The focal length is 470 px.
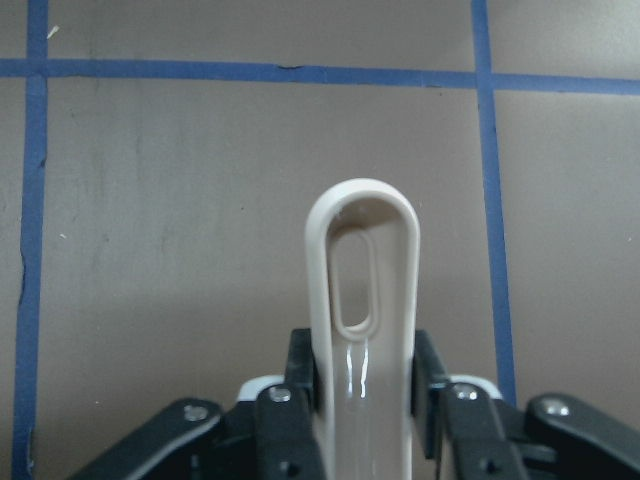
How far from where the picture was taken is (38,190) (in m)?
0.229

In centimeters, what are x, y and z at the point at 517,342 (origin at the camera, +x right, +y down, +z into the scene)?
(10.1, 5.6, 25.0)

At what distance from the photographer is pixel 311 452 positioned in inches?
3.18

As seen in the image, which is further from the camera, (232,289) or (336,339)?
(232,289)

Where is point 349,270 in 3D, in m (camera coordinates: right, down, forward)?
(0.011, 0.017, 0.243)

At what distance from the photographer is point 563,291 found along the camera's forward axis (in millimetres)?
256

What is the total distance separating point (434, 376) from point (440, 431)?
14mm

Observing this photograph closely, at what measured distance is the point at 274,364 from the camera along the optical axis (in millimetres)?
233

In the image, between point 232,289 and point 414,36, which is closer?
point 232,289

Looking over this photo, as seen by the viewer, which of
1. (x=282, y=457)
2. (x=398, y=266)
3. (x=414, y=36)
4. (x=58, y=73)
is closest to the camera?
(x=282, y=457)

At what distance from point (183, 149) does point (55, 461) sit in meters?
0.160

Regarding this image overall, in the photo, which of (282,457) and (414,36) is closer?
(282,457)

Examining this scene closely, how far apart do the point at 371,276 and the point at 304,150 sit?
0.117 m

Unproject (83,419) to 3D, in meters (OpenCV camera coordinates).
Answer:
(-0.115, 0.085, 0.219)

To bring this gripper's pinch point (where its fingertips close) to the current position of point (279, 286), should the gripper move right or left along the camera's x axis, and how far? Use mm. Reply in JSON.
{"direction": "left", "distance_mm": 36}

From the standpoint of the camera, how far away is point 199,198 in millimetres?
238

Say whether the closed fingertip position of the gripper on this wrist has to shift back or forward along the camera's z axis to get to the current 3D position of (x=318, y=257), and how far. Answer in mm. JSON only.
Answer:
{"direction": "back", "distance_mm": 28}

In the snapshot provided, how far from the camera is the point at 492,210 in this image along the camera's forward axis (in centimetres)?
25.6

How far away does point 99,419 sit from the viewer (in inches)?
8.66

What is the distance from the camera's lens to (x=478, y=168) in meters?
0.258

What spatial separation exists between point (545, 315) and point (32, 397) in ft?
0.855

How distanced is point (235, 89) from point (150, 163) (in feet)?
0.193

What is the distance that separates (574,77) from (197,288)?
9.61 inches

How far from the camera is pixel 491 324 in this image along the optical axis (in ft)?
0.816

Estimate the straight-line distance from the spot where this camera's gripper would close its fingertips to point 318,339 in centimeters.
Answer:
2.6

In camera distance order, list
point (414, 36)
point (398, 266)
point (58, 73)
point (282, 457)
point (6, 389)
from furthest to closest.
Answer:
point (414, 36) > point (58, 73) > point (6, 389) > point (398, 266) > point (282, 457)

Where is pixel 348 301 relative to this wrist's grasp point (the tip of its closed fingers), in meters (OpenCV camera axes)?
(-0.001, -0.006, 0.082)
